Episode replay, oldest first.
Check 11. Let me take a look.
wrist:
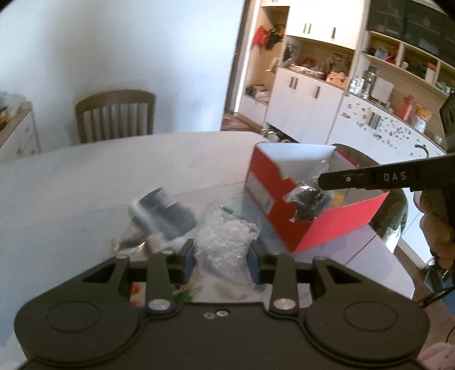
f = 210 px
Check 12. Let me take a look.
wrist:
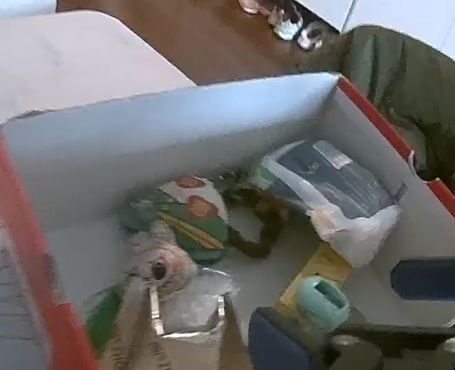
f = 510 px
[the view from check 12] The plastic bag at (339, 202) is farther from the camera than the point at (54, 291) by 137 millimetres.
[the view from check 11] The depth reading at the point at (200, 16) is 890 millimetres.
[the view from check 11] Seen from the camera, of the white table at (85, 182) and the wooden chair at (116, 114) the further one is the wooden chair.
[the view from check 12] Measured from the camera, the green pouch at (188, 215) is 327 millimetres away.
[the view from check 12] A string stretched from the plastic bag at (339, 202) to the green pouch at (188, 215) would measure 104 millimetres.
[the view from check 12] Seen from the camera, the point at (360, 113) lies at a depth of 375 millimetres.
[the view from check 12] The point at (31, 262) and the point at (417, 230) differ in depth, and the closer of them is the point at (31, 262).
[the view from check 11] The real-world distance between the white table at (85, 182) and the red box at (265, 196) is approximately 377 millimetres.
